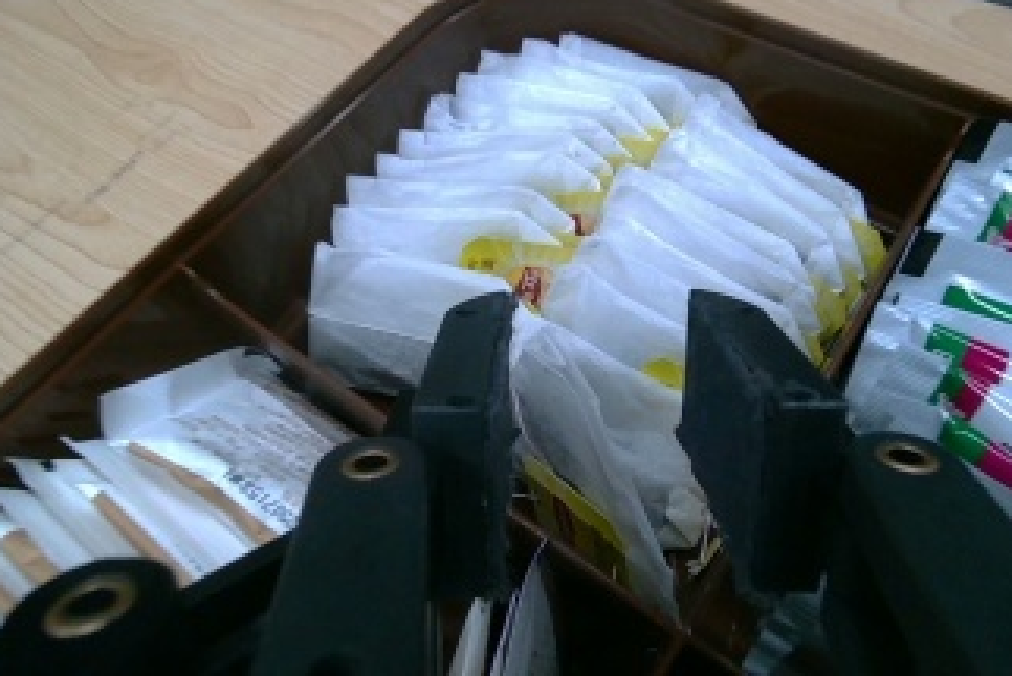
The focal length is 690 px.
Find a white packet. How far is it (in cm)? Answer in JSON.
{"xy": [369, 328], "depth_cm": 17.2}
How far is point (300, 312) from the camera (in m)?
0.184
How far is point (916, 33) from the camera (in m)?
0.249
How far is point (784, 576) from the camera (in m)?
0.075
